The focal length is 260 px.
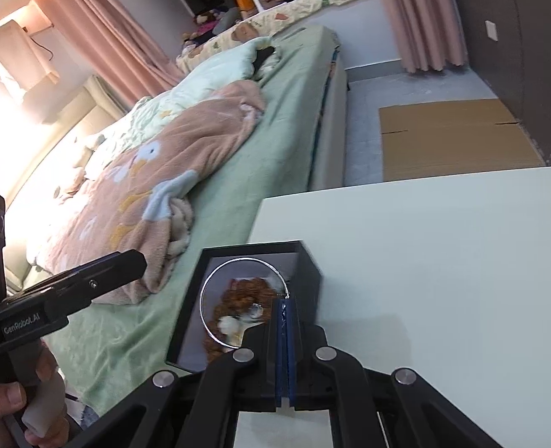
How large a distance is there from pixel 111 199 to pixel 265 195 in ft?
1.199

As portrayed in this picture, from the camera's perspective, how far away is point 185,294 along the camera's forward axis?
22.0 centimetres

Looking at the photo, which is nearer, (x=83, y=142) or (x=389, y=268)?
(x=389, y=268)

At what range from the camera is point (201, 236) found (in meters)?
0.372

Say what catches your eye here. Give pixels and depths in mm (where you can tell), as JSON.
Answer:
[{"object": "silver bangle", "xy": [213, 285]}, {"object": "open jewelry box", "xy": [310, 281], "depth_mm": 208}, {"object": "bed", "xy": [280, 108], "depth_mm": 550}]

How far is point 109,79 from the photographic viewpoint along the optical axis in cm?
167.9

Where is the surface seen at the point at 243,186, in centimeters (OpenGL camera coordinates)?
(-5.1, 5.9, -40.4)

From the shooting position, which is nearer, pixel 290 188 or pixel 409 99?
pixel 290 188

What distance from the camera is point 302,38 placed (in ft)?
3.308

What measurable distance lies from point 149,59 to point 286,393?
2.189 meters

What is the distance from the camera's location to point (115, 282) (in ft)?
0.426

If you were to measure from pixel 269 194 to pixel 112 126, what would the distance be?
4.923 feet

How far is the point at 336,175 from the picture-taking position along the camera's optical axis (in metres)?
0.741

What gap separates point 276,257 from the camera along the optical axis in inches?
8.68

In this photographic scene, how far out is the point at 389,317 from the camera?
18.5 cm

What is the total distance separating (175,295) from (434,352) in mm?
304

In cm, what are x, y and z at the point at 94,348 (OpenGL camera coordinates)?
(-32.7, -21.6, -34.0)

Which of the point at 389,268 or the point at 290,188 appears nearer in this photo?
the point at 389,268
